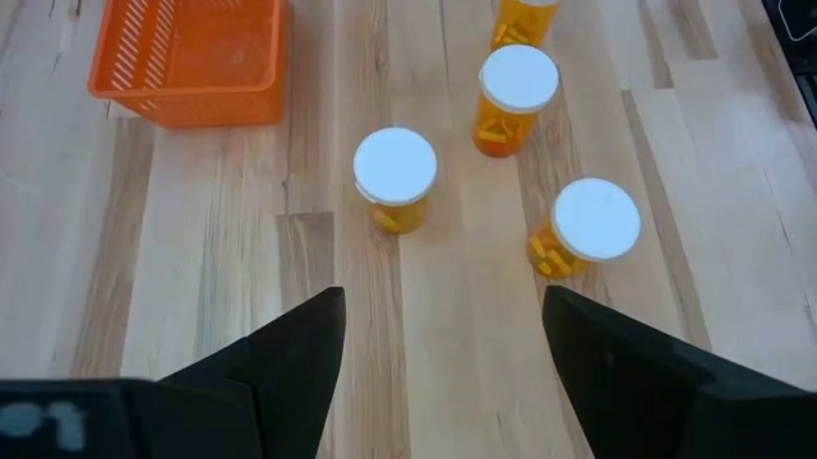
**Question:** Which vertical line of a 3x3 composition grid lies closer to the orange basket seen at (x=192, y=58): right or left?
**Answer:** left

**Question:** Which of the stray bottle seen at (x=517, y=74) or the round white cap seen at (x=596, y=218) survives longer if the picture is cropped downward from its top?
**Answer:** the round white cap

